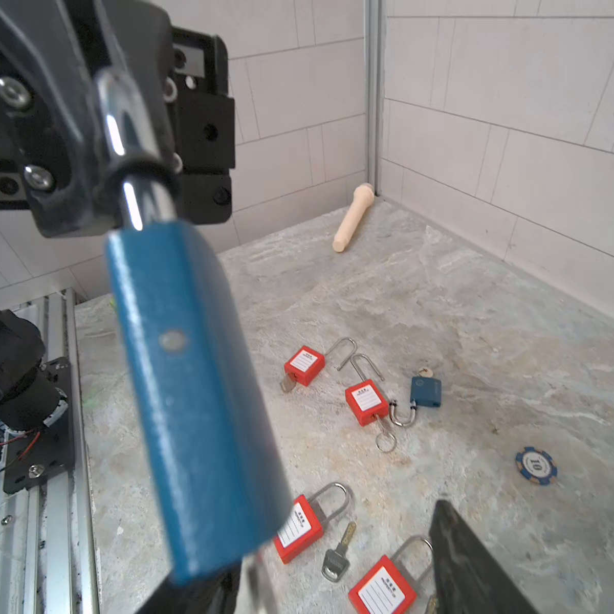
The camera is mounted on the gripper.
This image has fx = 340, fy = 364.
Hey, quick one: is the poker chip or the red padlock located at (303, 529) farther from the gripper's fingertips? The poker chip
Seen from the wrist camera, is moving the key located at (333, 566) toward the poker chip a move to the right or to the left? Right
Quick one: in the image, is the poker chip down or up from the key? Up
